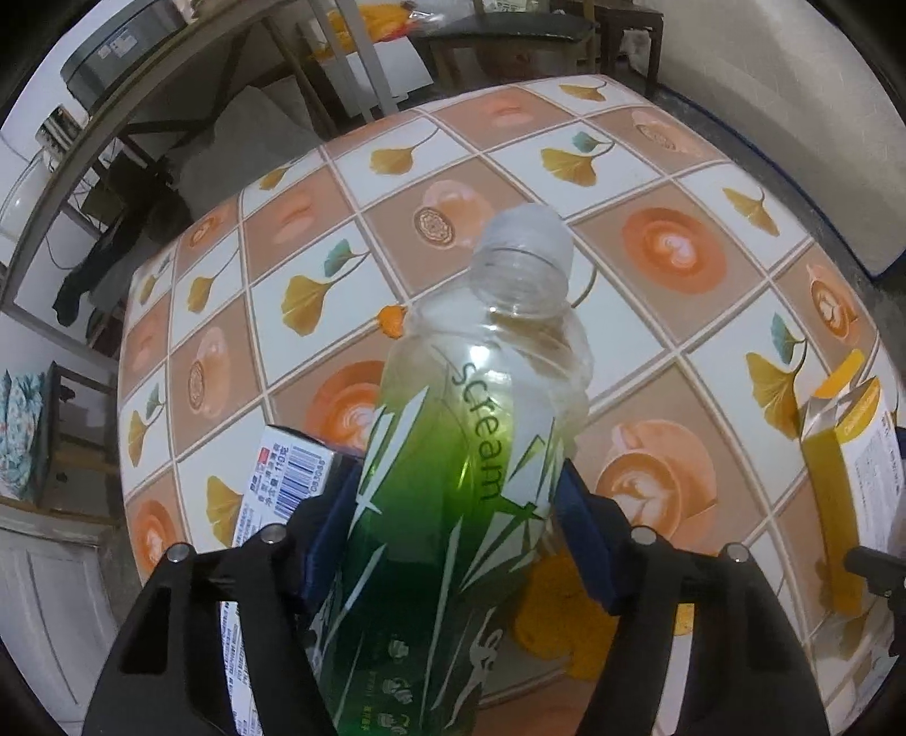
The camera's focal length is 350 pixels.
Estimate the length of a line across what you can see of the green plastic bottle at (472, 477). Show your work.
Physical size ~ 5.4 cm
Opposite edges: (366, 452), (552, 496)
Size in pixels = sqrt((552 - 366)**2 + (496 - 452)**2) = 191 px
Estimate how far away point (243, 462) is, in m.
0.17
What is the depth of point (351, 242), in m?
0.21
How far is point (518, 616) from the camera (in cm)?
11.7
